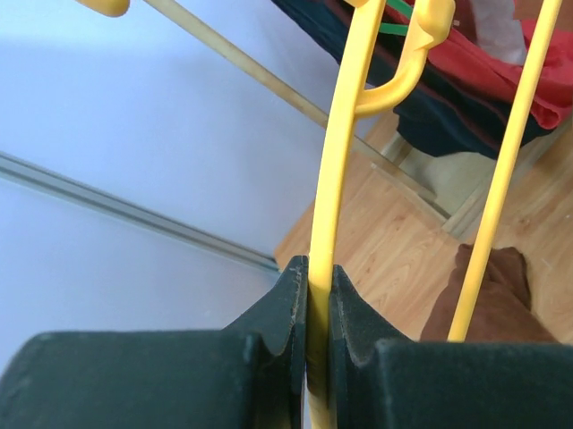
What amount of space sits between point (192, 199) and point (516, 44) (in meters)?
0.643

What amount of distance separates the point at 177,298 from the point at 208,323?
69 millimetres

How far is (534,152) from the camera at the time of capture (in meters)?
0.542

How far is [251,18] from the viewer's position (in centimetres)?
68.2

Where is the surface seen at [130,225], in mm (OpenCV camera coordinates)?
(-298, 22, 771)

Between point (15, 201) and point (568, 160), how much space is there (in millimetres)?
839

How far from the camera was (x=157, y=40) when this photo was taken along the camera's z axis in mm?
658

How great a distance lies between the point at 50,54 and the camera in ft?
2.044

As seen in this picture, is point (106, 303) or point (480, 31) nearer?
point (480, 31)

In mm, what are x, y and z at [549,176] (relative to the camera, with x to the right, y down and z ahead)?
(385, -56, 531)

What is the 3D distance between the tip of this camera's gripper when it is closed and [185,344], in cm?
11.7

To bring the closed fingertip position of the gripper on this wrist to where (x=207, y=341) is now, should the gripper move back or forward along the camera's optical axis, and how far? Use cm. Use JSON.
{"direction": "back", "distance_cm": 11.5}

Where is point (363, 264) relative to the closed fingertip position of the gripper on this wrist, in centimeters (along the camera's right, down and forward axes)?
(13.9, 7.7, 59.5)

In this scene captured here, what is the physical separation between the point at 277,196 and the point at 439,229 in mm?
390

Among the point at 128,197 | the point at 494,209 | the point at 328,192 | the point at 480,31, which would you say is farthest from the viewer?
the point at 128,197

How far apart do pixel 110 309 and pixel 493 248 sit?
57.0 centimetres

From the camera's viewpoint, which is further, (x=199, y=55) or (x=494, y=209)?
(x=199, y=55)

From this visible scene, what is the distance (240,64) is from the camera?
43.6 centimetres

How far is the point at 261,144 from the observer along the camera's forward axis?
32.24 inches

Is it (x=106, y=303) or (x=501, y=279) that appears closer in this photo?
(x=501, y=279)

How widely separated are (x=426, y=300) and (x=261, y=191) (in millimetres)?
436

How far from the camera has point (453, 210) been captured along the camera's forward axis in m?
0.629

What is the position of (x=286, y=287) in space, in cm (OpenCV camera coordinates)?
(0.0, 2.0, 10.8)

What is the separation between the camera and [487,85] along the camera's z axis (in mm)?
398

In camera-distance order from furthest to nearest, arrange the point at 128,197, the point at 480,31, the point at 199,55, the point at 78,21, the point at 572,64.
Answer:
the point at 128,197
the point at 199,55
the point at 78,21
the point at 572,64
the point at 480,31

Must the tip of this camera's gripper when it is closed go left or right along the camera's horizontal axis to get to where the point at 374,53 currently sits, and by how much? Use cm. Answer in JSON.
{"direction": "right", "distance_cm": 7.7}

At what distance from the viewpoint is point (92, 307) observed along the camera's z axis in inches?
22.00
